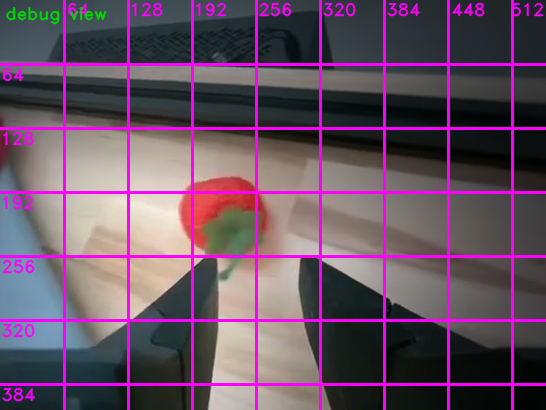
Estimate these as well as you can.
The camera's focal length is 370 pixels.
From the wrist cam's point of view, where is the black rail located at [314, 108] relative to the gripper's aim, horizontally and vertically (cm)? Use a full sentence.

Aiming the tool tip at the black rail located at [314, 108] without moving forward requires 3.1 cm to the right and 3.8 cm up.

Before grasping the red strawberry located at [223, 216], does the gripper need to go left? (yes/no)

yes

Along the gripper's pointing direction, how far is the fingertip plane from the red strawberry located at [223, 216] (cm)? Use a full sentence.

The approach-axis offset between the TCP and the red strawberry located at [223, 216] is 4.8 cm.

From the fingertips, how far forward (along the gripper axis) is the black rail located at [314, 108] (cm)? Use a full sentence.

In the pointing direction, the distance still to close between the jaws and the black rail located at [314, 108] is 8.2 cm.

